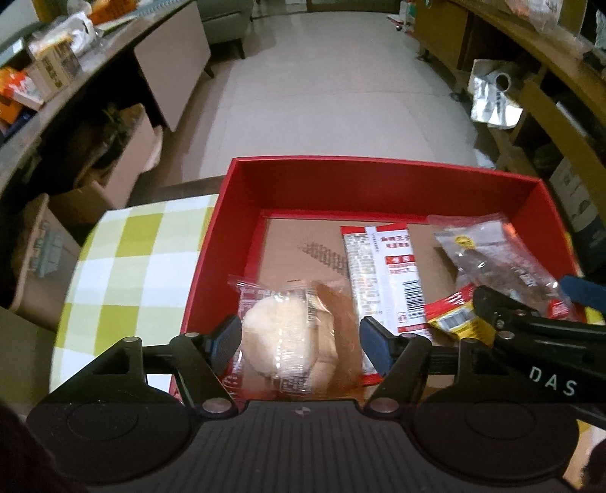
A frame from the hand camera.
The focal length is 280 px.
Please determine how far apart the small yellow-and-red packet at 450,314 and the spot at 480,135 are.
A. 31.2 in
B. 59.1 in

A.

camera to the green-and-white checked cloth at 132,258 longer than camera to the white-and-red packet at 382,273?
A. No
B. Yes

B.

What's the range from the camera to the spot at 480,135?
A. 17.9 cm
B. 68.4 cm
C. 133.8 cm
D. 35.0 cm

B.

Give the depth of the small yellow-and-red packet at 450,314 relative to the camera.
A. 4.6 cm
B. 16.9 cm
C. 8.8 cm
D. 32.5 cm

B.

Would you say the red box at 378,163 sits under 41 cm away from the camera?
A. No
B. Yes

B.

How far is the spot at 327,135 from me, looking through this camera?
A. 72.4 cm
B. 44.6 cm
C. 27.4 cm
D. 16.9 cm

A.

